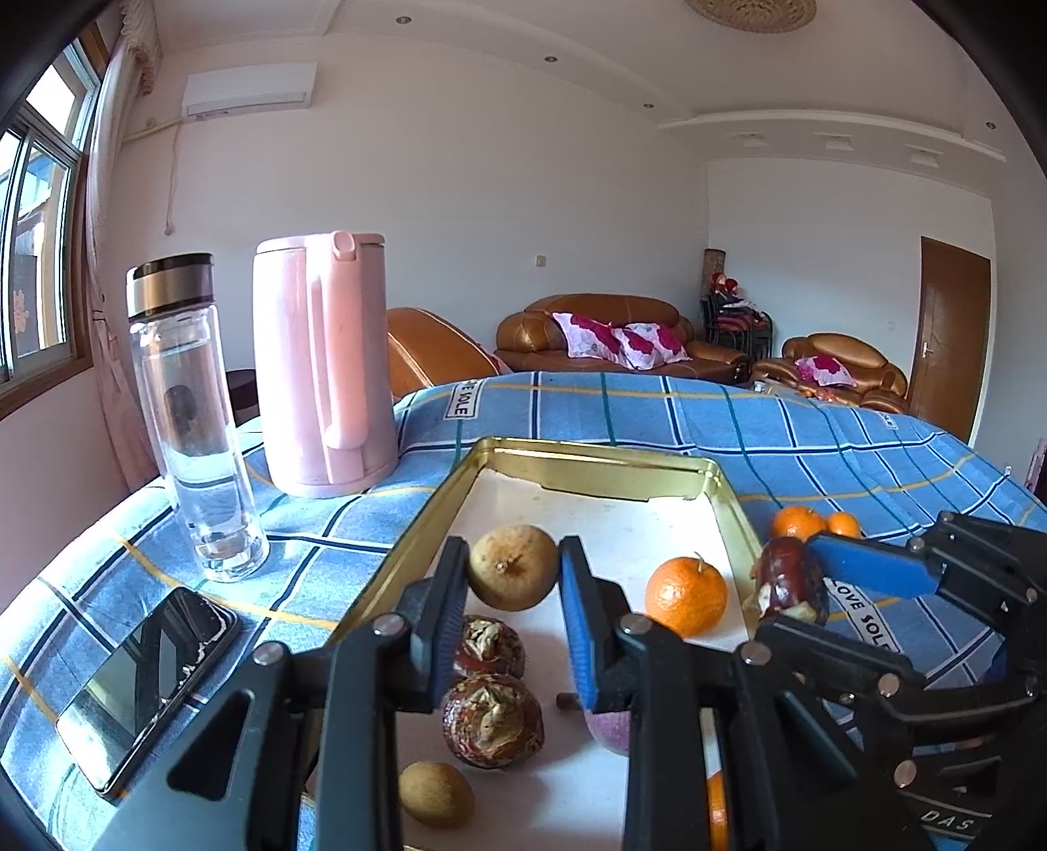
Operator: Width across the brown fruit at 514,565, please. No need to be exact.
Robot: 25mm
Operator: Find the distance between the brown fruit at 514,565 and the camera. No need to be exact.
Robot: 103mm
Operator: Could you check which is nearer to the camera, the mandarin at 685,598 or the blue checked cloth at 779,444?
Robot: the mandarin
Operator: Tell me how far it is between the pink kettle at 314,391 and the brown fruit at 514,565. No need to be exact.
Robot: 255mm
